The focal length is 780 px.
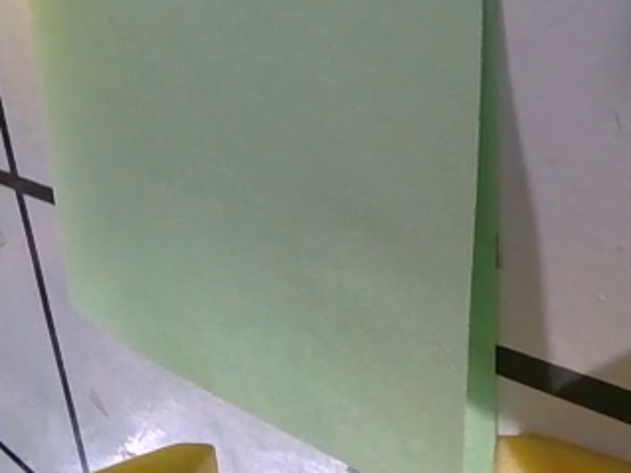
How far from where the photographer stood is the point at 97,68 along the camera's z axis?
0.131 meters

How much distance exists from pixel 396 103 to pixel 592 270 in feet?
0.091

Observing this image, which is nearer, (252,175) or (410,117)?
(410,117)

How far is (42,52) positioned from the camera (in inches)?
5.67

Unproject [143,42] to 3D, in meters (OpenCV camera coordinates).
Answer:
(-0.026, -0.030, 0.119)

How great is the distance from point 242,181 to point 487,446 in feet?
0.160

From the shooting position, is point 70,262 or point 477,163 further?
point 70,262

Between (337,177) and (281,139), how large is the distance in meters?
0.010

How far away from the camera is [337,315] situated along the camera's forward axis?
0.107 m

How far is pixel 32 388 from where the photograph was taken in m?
0.215

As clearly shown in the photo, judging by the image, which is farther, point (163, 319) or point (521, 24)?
point (163, 319)

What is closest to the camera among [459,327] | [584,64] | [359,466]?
[584,64]

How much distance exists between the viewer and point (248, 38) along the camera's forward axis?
0.332 feet

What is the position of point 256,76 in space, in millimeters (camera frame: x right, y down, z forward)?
(-8, -21, 103)

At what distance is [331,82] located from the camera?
93 mm

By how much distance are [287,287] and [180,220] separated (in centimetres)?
2.6

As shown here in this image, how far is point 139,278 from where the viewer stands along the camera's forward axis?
0.146 m

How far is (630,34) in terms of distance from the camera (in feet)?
0.214

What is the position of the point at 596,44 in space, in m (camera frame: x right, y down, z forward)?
(0.025, -0.017, 0.068)

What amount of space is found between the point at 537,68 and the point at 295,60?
3.4 centimetres

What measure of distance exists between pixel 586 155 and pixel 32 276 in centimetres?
14.8

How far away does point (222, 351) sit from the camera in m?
0.133

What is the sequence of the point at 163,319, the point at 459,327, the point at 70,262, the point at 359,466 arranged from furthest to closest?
the point at 70,262
the point at 163,319
the point at 359,466
the point at 459,327
